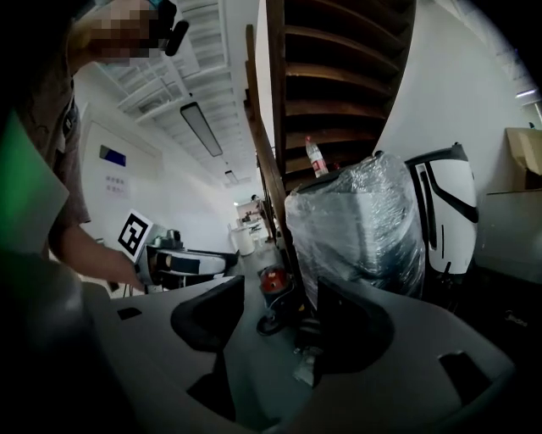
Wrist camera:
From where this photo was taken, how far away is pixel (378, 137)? 112.7 cm
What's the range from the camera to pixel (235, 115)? 165.2 cm
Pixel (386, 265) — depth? 35.4 cm
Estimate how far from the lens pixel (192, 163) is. 227.9 cm
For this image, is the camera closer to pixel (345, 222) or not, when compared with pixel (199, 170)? yes
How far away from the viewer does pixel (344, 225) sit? 41.5 cm
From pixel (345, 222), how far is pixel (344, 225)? 1.0 cm
